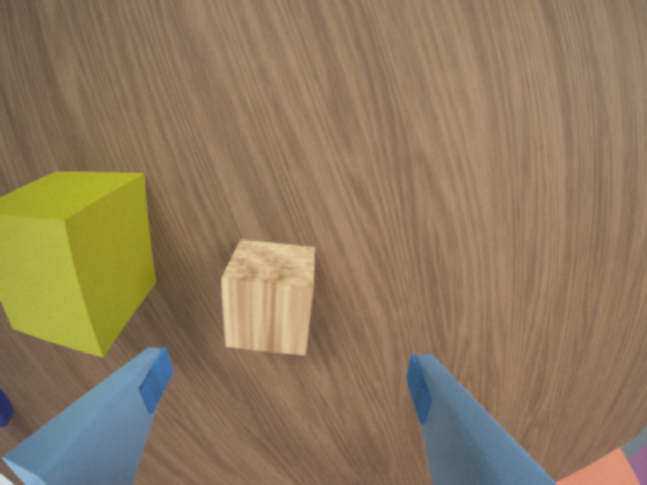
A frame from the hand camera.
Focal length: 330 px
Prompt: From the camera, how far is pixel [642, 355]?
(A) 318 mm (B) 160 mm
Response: (B) 160 mm

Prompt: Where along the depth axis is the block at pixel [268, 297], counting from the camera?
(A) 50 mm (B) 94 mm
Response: (B) 94 mm

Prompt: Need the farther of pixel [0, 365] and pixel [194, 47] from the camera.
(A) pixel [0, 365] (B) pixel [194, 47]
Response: (A) pixel [0, 365]

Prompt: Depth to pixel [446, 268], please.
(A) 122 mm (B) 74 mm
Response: (A) 122 mm

